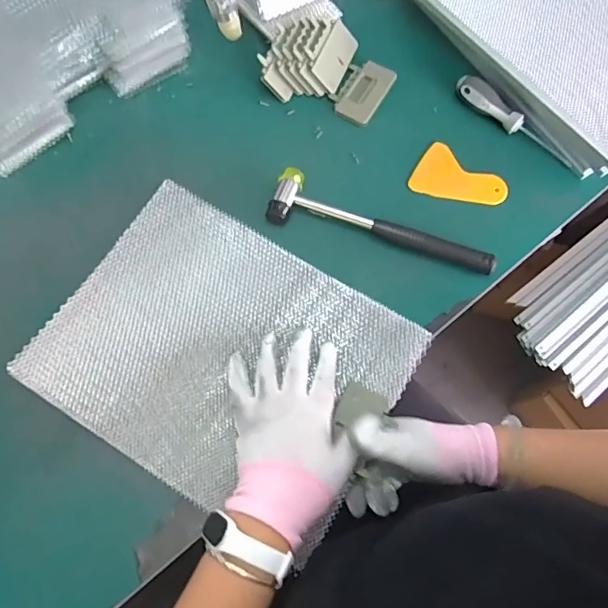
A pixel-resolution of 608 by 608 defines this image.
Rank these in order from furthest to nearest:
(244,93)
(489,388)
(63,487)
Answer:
(489,388)
(244,93)
(63,487)

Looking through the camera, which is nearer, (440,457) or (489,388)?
(440,457)

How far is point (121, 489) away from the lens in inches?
19.69

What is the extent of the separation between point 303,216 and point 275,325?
0.125 metres

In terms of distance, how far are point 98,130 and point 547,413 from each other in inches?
38.42

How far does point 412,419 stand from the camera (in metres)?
0.454

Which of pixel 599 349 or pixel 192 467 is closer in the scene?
pixel 192 467

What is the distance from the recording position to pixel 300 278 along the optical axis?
1.664ft

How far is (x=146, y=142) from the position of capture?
56.8 centimetres

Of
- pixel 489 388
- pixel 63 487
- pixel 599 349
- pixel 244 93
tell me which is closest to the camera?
pixel 63 487

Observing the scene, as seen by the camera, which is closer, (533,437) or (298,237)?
(533,437)

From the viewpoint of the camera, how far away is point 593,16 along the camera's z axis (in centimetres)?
60.7

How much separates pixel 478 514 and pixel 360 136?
0.412 meters

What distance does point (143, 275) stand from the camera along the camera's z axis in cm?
50.8

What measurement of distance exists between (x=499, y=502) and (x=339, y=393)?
0.173 metres

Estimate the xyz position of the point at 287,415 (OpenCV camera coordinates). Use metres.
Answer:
(-0.014, 0.098, 0.430)

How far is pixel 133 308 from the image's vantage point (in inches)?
19.63

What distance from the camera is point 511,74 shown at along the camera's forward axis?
0.548 meters

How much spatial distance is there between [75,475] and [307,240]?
336mm

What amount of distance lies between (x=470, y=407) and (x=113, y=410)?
93.9 cm

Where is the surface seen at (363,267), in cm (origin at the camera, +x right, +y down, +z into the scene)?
(6.5, -4.0, 52.9)

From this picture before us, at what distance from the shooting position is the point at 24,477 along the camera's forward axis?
1.537 ft

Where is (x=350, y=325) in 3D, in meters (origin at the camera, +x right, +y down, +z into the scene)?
(0.048, 0.022, 0.491)
